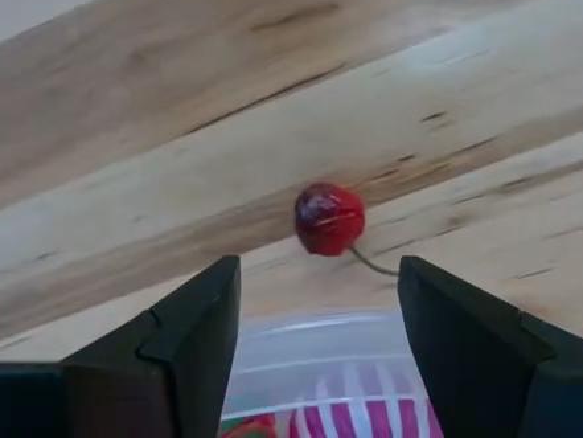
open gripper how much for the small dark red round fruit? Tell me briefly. Best guess: 0.8 in.
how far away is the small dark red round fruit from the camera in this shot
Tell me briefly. Looks like 4.9 in.
